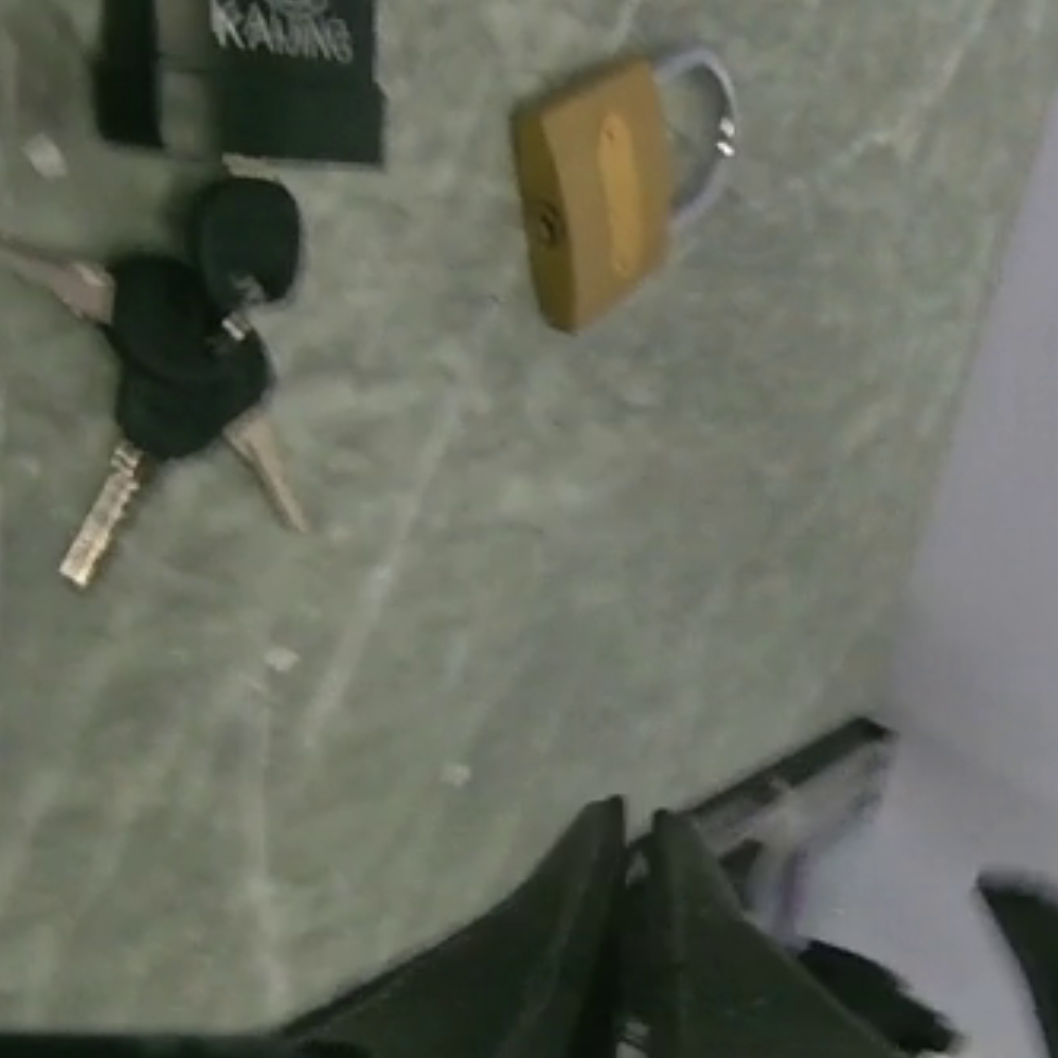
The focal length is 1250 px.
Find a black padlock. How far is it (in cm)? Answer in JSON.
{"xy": [236, 36], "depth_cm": 23.7}
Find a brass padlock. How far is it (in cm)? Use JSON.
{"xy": [605, 217], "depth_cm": 36.6}
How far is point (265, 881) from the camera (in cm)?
37.5
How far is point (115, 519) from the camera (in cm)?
28.4
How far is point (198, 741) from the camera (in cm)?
33.1
